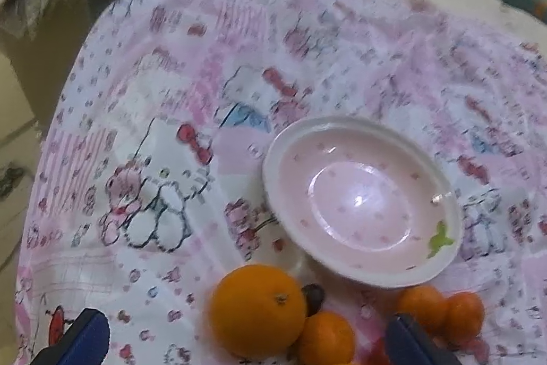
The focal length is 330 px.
(1) In the picture, would the large orange at pixel x=257, y=306 be moved right or left to get to the pink plate at pixel x=354, y=191?
Solution: Right.
(2) Is the large orange at pixel x=257, y=306 more than 100 mm wide from edge to edge?
Solution: No.
(3) From the camera's point of view, does the large orange at pixel x=257, y=306 need to move closer or farther to get to the pink plate at pixel x=354, y=191?
Solution: Farther.
(4) For the large orange at pixel x=257, y=306 to reach the pink plate at pixel x=354, y=191, which vertical direction in the image does it need to move?
Solution: Up.
